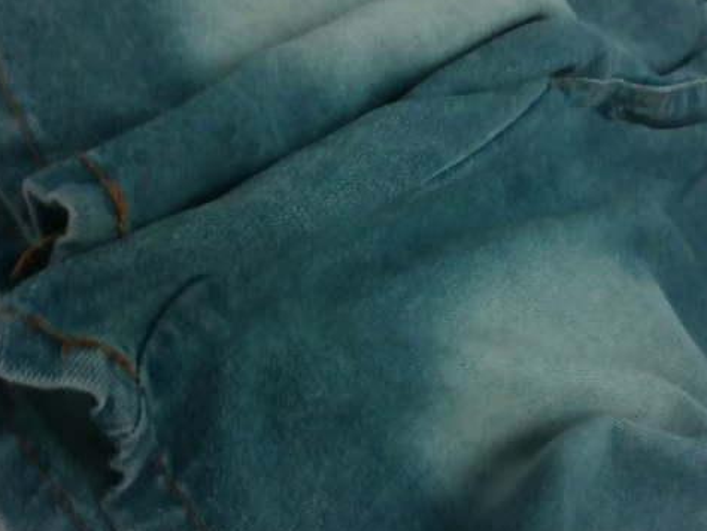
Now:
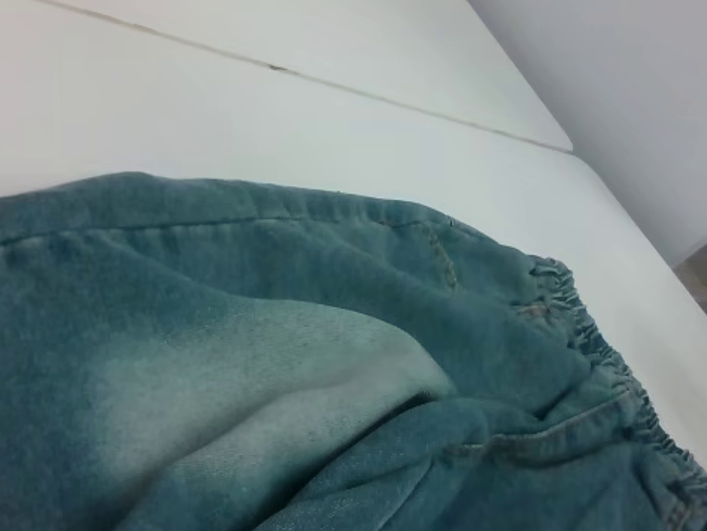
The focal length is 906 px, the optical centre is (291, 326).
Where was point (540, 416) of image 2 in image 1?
[662, 74]
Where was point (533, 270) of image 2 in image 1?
out of view
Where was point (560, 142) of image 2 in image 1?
out of view
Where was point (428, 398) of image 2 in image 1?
[549, 17]
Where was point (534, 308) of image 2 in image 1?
out of view
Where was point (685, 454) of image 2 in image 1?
out of view
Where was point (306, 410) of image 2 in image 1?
[412, 12]
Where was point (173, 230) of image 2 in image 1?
out of view
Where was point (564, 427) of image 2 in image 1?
[687, 87]
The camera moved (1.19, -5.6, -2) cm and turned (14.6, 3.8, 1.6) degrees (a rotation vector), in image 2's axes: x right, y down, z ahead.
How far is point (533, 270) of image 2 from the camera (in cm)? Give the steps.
Same point in image 1: out of view, so can't triangulate
Depth ≈ 57.0 cm
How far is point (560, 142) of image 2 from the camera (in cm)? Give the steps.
Same point in image 1: out of view, so can't triangulate
Depth ≈ 88.8 cm
